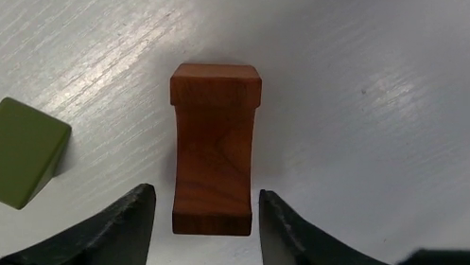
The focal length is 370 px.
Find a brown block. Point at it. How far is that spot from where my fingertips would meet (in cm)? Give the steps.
Where the fingertips would meet: at (204, 196), depth ≈ 14.9 cm
Brown block: at (216, 98), depth ≈ 12.4 cm
Ahead = object depth − fingertip depth = 12.4 − 14.9 = -2.5 cm
Right of the fingertips ≈ 0.5 cm
Down from the fingertips ≈ -3.5 cm
Total distance = √(ahead² + right² + down²) = √((-2.5)² + 0.5² + (-3.5)²) = 4.3 cm
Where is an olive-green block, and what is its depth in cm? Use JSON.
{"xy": [8, 163], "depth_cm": 14.5}
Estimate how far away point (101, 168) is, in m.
0.164
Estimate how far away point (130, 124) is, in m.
0.157
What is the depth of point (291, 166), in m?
0.163
